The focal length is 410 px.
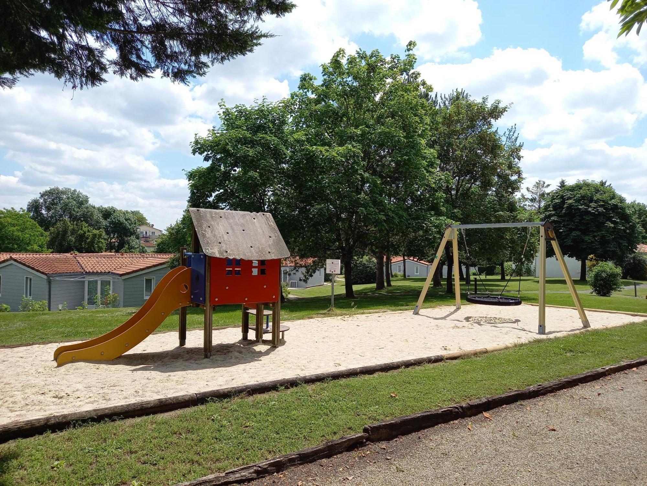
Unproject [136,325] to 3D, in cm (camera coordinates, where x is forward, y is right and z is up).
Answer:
(749, -345, -152)

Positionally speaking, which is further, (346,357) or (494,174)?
(494,174)

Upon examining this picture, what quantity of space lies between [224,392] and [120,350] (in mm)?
3158

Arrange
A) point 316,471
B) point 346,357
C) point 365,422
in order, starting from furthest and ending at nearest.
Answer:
point 346,357
point 365,422
point 316,471

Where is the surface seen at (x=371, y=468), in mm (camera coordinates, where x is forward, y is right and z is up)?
(3771, 447, -2100)

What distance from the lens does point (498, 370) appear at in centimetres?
668

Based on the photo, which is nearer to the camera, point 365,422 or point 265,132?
point 365,422

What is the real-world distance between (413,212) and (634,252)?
34.0 metres

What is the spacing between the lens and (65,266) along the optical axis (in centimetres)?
2578

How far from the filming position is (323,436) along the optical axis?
4.16 m

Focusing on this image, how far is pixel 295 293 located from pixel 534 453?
33346mm

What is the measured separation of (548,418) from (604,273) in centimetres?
2051

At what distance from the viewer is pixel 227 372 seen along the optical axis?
21.8ft

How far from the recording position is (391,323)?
39.9ft

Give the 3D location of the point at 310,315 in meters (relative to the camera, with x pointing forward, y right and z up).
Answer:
(13.75, -0.46, -2.46)

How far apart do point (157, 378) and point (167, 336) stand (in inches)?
157

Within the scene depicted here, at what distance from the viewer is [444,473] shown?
12.1 ft

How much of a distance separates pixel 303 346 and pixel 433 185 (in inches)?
606

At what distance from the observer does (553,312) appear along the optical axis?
14758mm

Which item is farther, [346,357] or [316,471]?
[346,357]

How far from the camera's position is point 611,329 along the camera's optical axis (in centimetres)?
1079

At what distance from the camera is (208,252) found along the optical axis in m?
7.53

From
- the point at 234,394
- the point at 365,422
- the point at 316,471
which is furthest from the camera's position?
the point at 234,394
